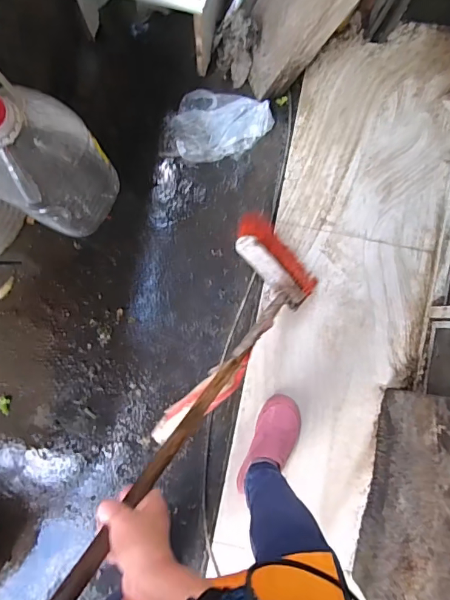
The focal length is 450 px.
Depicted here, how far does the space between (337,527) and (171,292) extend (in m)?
0.68

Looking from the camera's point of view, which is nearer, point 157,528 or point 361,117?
point 157,528

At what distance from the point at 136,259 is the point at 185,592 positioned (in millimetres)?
812

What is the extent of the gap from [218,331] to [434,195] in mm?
627

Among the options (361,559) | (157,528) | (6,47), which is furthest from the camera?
(361,559)

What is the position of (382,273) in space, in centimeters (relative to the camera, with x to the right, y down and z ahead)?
(38.2, -6.6, 111.7)

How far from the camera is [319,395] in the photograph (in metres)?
1.10

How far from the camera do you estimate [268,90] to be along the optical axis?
1084 millimetres

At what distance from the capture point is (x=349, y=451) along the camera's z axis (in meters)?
1.10

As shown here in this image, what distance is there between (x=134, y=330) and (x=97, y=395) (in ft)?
0.61

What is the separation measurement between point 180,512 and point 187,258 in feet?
2.04

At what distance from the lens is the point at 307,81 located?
112.5 centimetres

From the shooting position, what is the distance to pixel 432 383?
1042 mm

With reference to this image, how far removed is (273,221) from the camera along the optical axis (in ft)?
3.65

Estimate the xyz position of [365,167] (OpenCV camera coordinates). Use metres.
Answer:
(0.348, -0.332, 1.131)

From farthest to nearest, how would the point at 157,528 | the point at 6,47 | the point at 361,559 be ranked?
the point at 361,559 > the point at 6,47 > the point at 157,528

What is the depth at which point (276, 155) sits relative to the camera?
113.2 centimetres

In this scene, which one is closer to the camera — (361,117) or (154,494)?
(154,494)

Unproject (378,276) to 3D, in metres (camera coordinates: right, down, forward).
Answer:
(0.373, -0.059, 1.118)

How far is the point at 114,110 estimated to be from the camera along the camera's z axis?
114.3 cm

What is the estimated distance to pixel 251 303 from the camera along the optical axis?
1.11m

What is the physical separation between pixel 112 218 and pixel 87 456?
602 mm

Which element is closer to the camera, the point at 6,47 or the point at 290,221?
the point at 6,47
